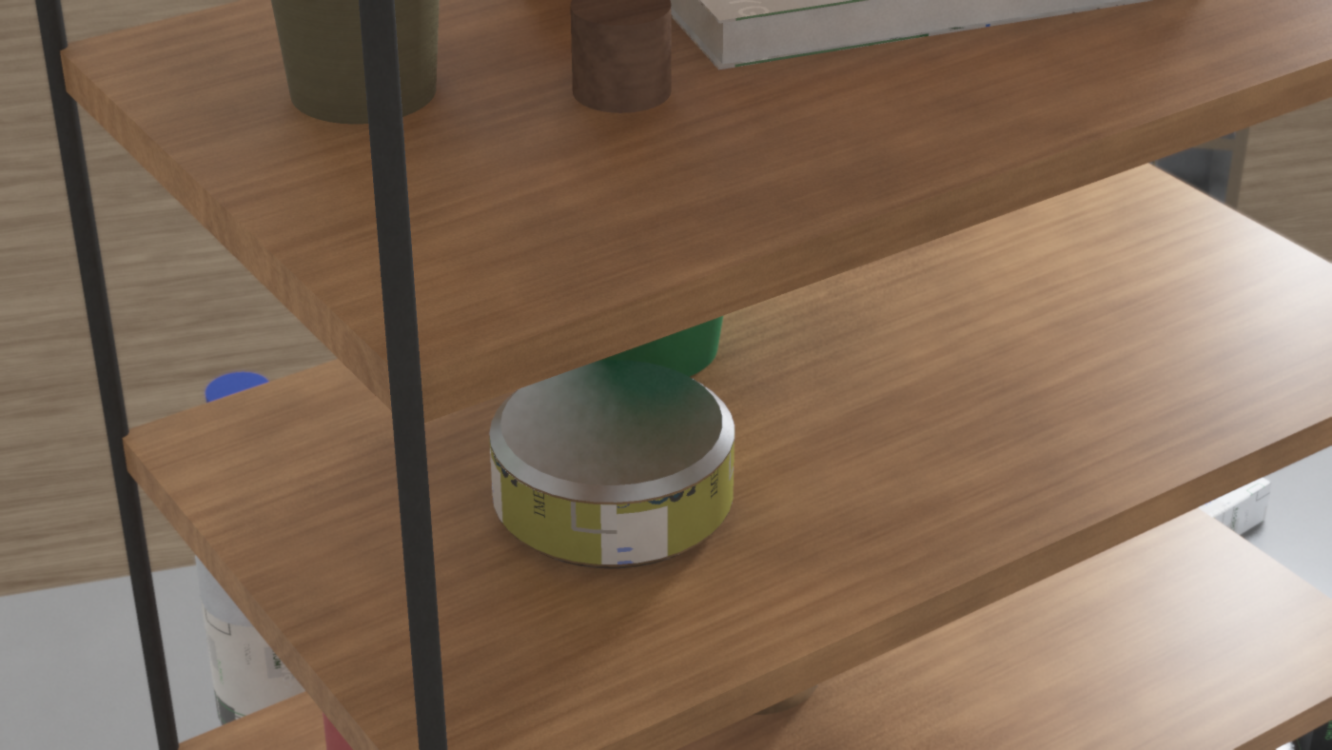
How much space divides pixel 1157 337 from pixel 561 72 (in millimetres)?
290

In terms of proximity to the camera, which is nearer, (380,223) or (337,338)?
(380,223)

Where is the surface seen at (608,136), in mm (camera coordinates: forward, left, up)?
(693, 18, 73)

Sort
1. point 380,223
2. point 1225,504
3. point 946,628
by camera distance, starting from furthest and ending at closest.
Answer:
point 1225,504, point 946,628, point 380,223

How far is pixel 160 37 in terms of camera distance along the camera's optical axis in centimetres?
75.4

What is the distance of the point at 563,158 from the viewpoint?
0.68 m

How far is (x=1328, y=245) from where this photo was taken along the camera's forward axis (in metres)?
3.13

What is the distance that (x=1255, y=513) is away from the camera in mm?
1323

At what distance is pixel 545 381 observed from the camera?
79.9cm

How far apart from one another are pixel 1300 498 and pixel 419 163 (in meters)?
0.83

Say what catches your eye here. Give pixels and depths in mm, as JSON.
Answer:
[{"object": "can", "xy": [613, 464], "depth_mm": 756}]

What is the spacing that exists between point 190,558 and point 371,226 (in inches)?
77.31

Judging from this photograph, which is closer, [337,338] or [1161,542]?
[337,338]

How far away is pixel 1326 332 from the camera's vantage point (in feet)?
2.93

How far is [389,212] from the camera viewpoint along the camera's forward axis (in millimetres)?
547

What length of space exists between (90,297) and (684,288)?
273mm

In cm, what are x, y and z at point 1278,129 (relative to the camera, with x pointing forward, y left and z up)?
(342.8, -93.3, 37.3)

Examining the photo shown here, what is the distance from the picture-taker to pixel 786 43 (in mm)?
738
